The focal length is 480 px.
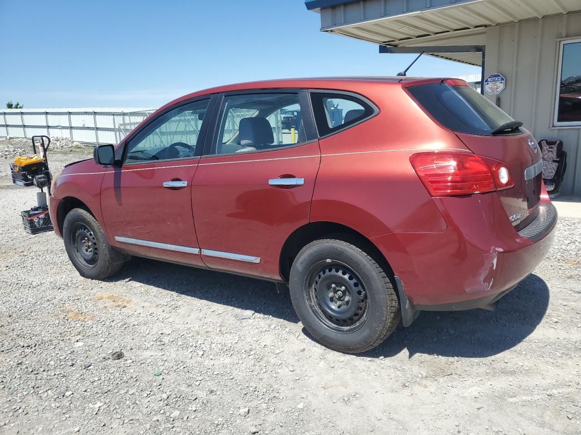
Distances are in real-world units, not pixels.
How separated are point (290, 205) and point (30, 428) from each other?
81.7 inches

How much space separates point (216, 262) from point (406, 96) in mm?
2009

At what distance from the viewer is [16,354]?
3574 millimetres

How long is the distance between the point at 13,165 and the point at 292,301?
633cm

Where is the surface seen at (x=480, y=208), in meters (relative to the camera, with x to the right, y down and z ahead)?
(1.11, -0.05, 2.77)

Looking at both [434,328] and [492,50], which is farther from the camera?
[492,50]

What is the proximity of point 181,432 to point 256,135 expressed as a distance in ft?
7.20

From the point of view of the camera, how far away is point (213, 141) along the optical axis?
3.95m

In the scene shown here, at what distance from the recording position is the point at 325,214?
3.19 m

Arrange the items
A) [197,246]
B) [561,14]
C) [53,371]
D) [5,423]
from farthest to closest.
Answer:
[561,14], [197,246], [53,371], [5,423]

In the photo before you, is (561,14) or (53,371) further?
(561,14)

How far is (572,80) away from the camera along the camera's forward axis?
26.1 ft

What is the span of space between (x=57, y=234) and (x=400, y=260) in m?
4.23

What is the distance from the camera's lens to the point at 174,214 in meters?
4.13

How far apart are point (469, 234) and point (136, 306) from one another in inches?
121

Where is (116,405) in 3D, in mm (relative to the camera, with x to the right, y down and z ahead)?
(-1061, 1150, 2906)

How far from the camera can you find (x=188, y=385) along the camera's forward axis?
3098 mm

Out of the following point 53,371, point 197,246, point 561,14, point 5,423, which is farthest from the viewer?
point 561,14

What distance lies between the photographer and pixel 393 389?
297cm

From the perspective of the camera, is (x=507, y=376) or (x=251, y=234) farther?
(x=251, y=234)

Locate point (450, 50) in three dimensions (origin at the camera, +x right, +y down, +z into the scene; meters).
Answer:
(3.31, -3.45, 9.81)

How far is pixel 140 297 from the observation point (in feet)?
15.3

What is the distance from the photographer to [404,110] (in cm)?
303
